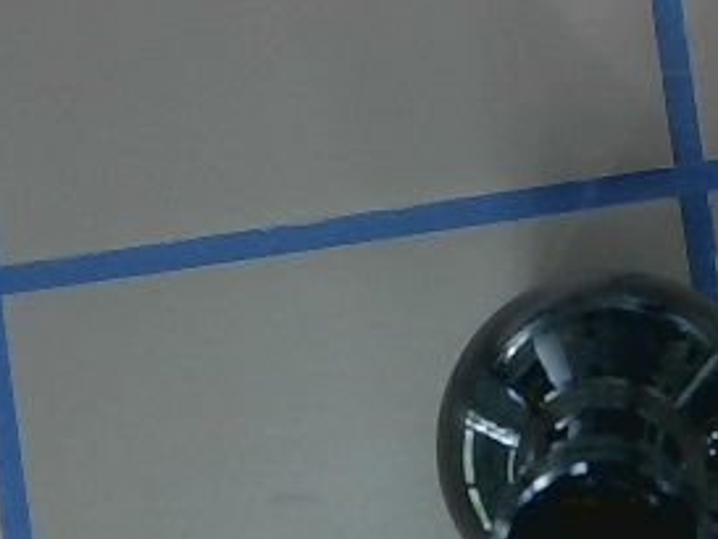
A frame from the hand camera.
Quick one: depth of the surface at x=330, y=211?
0.395 metres
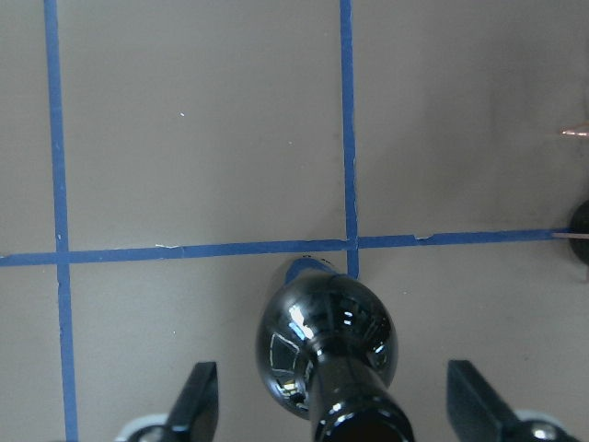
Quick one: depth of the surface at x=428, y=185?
0.367 metres
